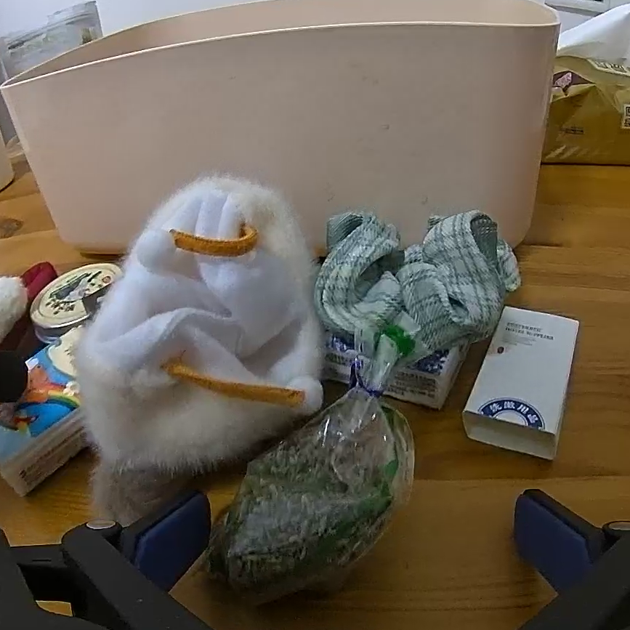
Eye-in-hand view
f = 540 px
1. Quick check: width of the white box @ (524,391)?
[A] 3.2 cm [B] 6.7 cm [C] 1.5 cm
[A]
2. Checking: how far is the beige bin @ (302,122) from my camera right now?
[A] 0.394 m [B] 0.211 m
[B]
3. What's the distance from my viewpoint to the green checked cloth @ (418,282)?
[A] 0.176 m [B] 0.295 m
[A]
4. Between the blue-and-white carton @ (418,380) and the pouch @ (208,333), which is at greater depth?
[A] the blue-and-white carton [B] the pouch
[A]
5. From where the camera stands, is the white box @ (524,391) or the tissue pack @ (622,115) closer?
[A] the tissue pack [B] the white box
[B]
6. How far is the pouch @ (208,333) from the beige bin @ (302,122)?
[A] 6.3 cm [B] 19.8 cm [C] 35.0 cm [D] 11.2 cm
[D]
